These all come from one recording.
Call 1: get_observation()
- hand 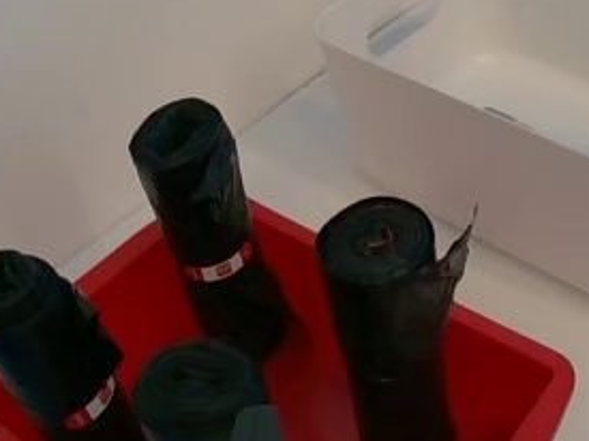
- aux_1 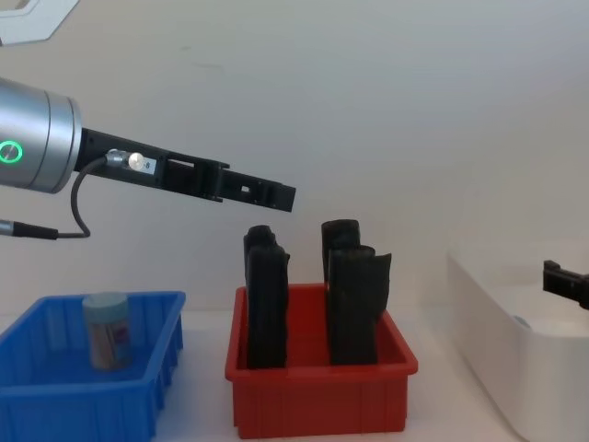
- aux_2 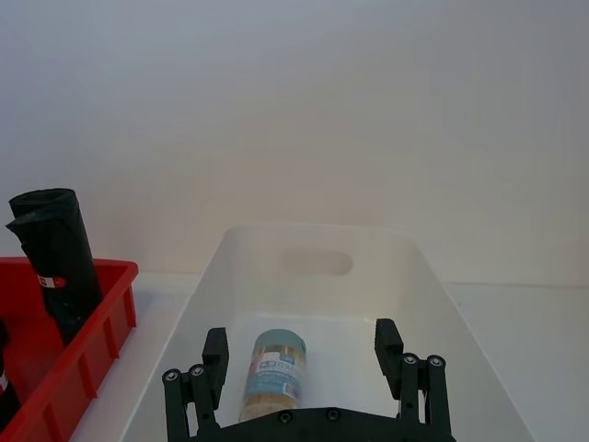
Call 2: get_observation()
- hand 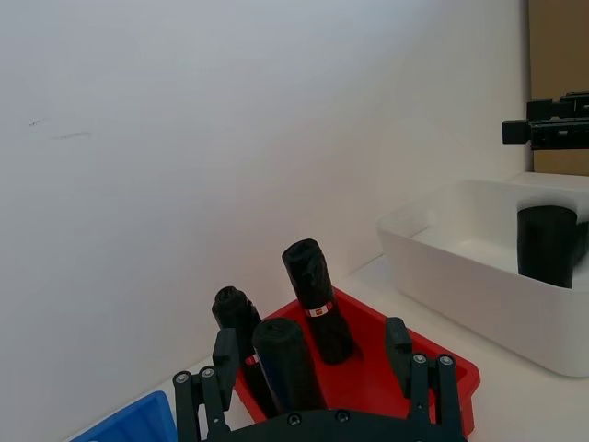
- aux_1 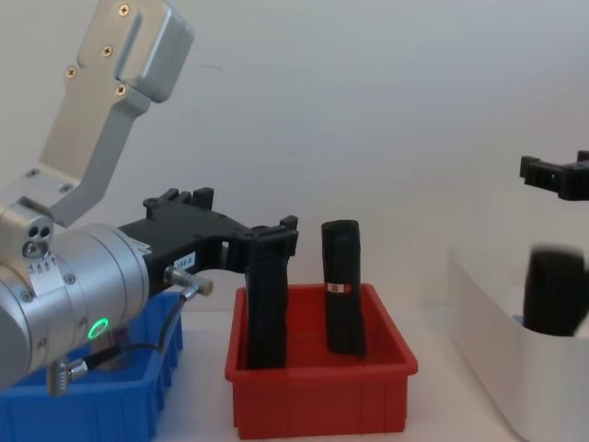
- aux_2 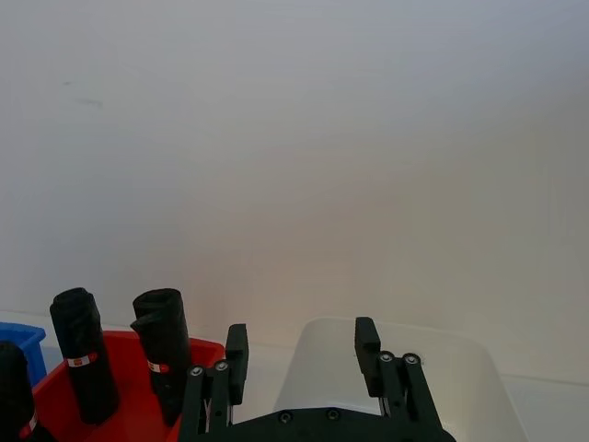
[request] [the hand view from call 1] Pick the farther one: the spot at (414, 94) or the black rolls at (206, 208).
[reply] The spot at (414, 94)
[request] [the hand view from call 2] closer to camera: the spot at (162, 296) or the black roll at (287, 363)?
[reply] The black roll at (287, 363)
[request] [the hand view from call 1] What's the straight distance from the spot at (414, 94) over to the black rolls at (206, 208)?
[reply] About 15.5 centimetres
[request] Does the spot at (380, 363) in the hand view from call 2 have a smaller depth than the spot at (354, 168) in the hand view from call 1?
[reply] Yes
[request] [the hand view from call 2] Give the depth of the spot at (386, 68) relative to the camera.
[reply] About 60.5 centimetres
